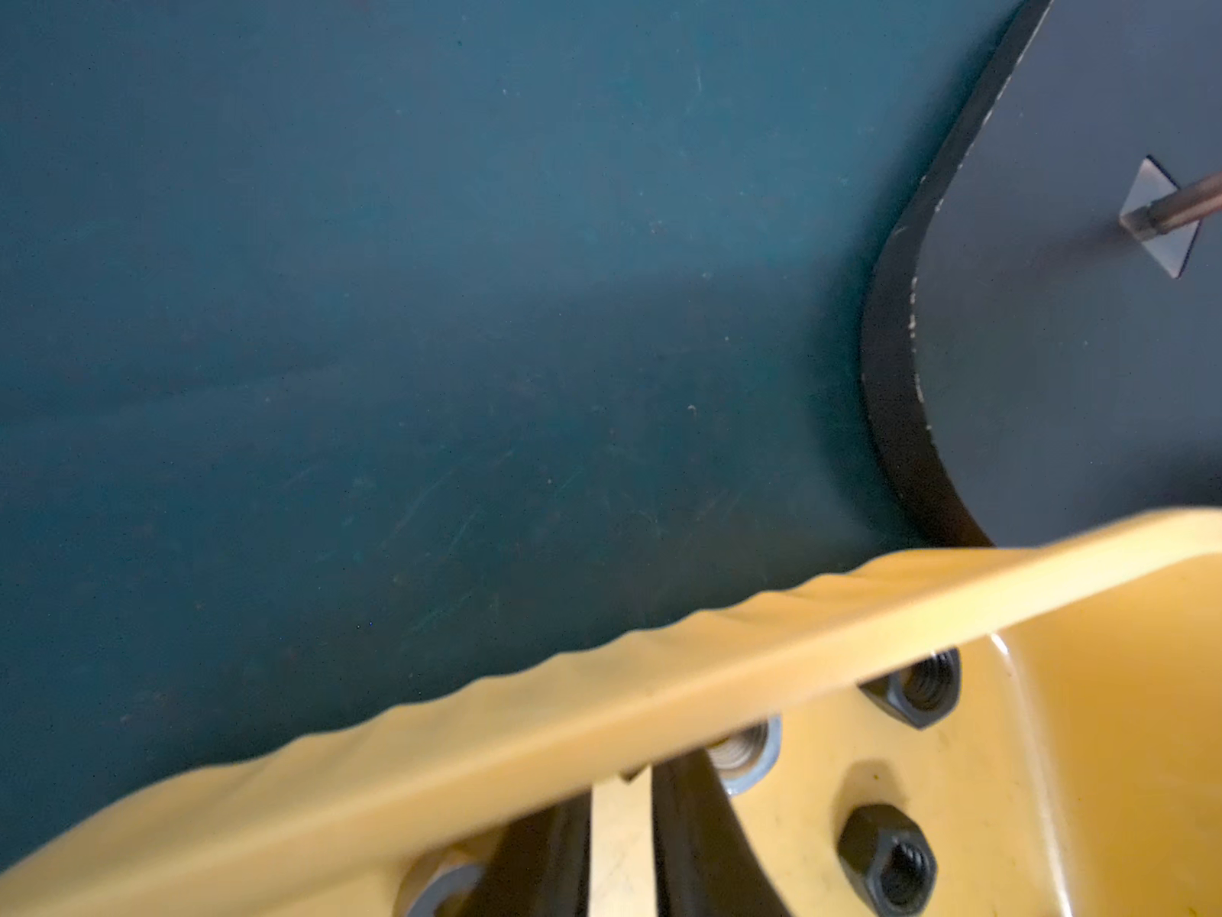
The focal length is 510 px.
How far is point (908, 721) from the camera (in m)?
0.12
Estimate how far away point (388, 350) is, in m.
0.11
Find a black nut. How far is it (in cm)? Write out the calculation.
Location: (885, 854)
Endpoints: (851, 881), (926, 840)
Apparent span = sqrt((926 - 851)**2 + (881 - 840)**2) = 85 px
Physical span ~ 1.8 cm
Distance = focal length * physical span / apparent span = 510 * 1.8 / 85 = 10.8 cm
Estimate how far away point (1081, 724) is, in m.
0.12
